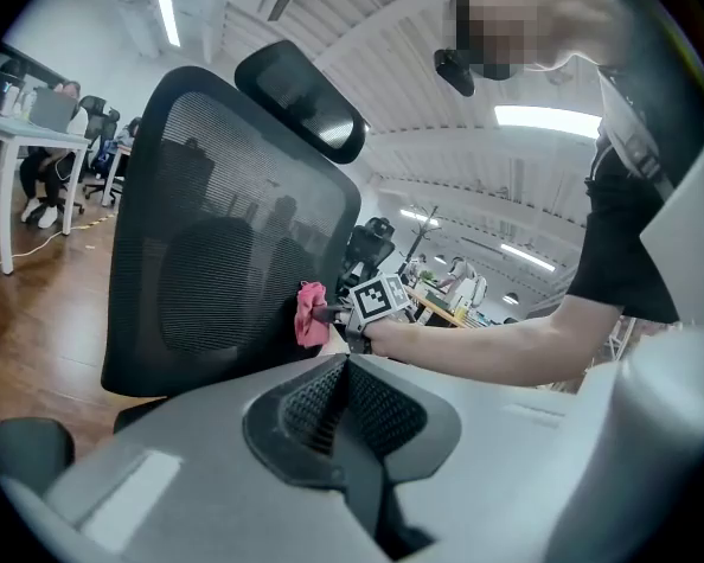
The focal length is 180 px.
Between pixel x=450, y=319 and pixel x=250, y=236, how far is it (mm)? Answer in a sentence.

The straight-line distance between pixel x=250, y=236 and pixel x=450, y=319 is 1360 mm.

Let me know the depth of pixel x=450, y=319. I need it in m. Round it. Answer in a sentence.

Looking through the camera, pixel x=450, y=319 is about 1.23 m away.

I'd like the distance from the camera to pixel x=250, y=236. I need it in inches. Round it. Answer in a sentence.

The depth of pixel x=250, y=236 is 11 in.

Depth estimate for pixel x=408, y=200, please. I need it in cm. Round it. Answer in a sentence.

The camera is separated from pixel x=408, y=200 by 446 cm.

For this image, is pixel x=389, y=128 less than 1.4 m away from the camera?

No

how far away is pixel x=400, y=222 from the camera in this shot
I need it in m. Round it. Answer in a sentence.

Looking through the camera, pixel x=400, y=222 is about 4.71 m away.

